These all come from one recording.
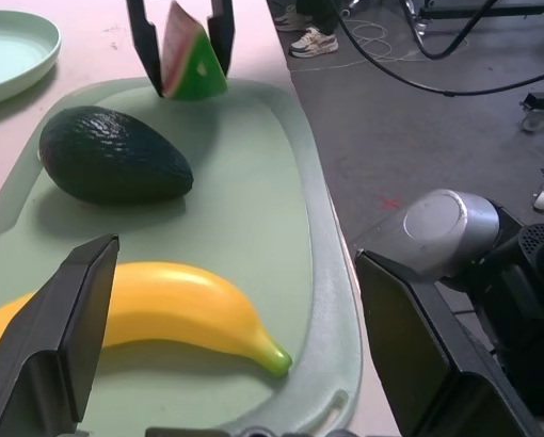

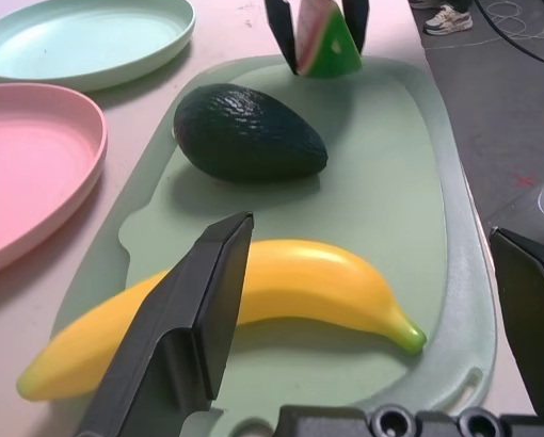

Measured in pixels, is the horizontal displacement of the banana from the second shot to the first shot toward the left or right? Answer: left
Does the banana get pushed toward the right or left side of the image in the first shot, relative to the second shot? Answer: left
